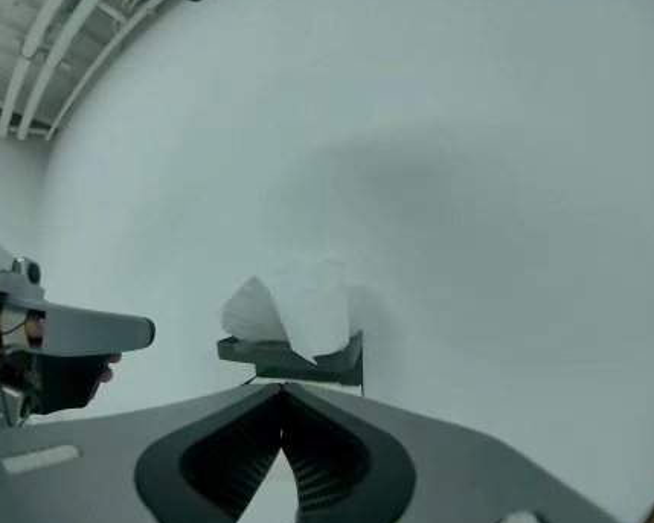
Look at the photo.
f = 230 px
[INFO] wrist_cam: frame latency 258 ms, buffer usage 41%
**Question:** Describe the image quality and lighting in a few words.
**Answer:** Soft, slightly blurry, with diffuse light and a greenish tint

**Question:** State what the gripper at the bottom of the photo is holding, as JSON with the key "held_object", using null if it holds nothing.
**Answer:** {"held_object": null}

**Question:** what's the gap in depth from the point at (205, 72) to the point at (119, 157)
**Answer:** 3.0 inches.

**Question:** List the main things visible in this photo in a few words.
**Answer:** White crumpled tissue, dark holder, gripper jaws, another grey device, wall, ceiling pipes

**Question:** For this image, is the point at (148, 255) less than 8 inches away from the camera?
**Answer:** Nope.

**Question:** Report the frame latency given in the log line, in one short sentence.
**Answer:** The frame latency is 258 ms.

**Question:** Of the paper near (294, 305) and the point at (284, 116), which lies nearer to the camera?
**Answer:** The paper near (294, 305).

**Question:** Is the holder near (322, 363) farther from the camera than the point at (409, 77)?
**Answer:** Nope.

